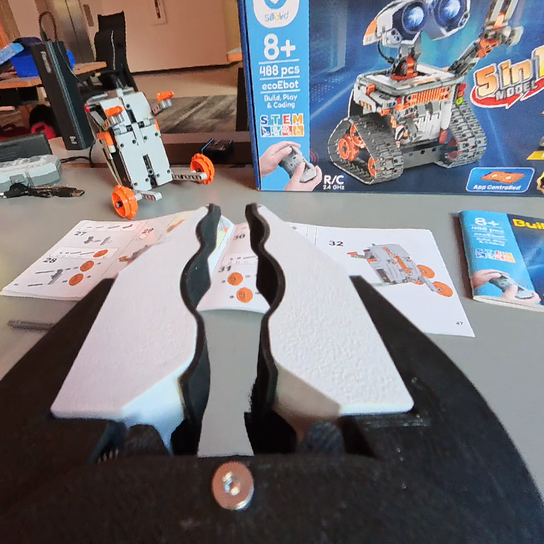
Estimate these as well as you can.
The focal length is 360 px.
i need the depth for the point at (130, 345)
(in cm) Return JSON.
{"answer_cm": 7.5}

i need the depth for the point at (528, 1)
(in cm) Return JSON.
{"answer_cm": 27.8}

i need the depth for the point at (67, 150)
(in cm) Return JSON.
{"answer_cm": 62.0}

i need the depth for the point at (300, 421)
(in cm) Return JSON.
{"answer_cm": 7.6}

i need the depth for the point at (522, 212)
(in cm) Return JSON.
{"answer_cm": 35.5}

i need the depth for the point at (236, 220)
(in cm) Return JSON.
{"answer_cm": 37.3}

